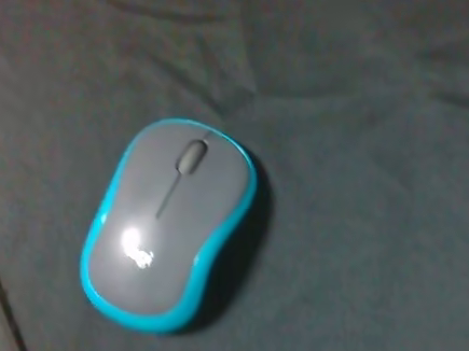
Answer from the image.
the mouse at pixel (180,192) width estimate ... 2.2 in
